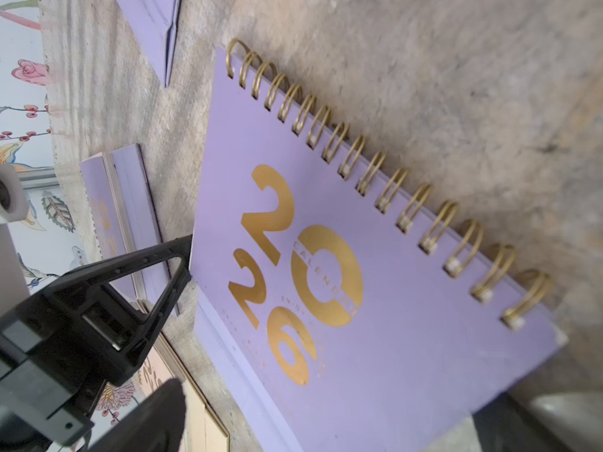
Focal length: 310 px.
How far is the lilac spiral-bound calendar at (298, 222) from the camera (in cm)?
11.3
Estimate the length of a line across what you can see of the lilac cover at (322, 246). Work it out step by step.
Physical size ≈ 14.8 cm
Edge pixels: (211, 96), (453, 425)
Size in pixels = √((453 - 211)² + (425 - 96)²) = 408 px
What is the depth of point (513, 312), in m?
0.076
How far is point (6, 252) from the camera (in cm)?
17.5
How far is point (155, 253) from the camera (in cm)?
19.2
